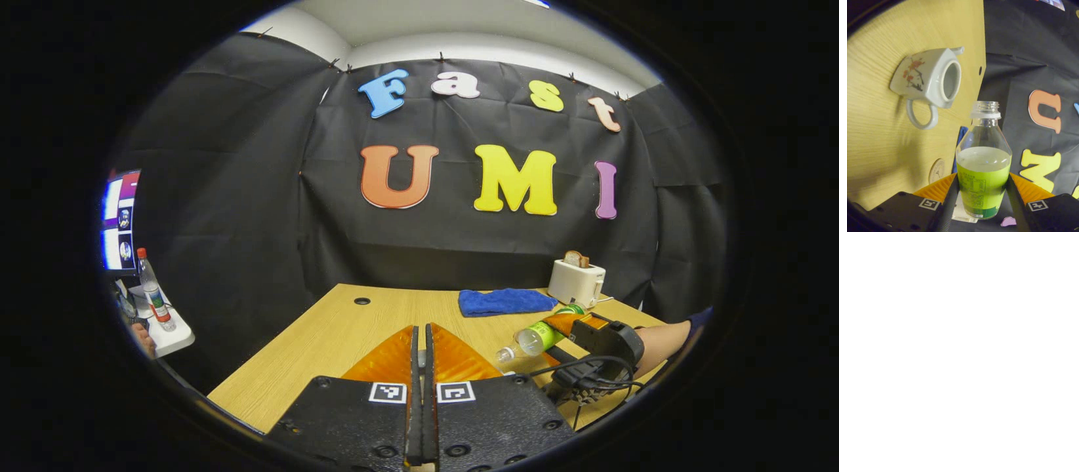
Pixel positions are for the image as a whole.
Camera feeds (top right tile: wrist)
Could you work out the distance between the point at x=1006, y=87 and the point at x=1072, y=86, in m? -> 0.773 meters
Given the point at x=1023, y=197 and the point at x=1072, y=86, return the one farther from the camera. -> The point at x=1072, y=86
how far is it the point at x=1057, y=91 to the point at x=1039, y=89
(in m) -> 0.208 meters
